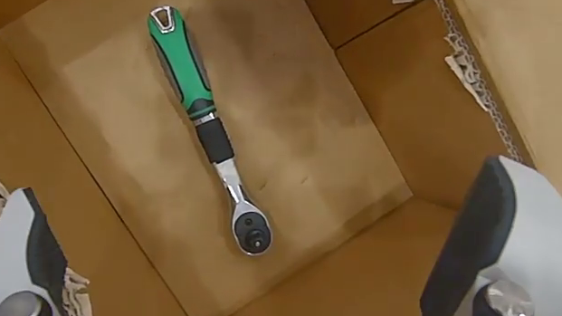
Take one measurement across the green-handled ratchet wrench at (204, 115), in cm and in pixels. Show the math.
Physical size ≈ 20.7 cm
Edges: (158, 7), (262, 253)
Apparent size = √((262 - 158)² + (253 - 7)²) = 267 px
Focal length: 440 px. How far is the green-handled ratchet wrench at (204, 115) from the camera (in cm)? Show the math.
Depth = focal length · physical size / apparent size = 440 · 20.7 / 267 = 34.1 cm
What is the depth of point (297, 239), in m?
0.375
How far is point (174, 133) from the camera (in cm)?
35.5
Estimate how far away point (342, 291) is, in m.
0.306
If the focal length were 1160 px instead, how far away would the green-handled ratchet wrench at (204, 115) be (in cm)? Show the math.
Depth = focal length · physical size / apparent size = 1160 · 20.7 / 267 = 89.9 cm
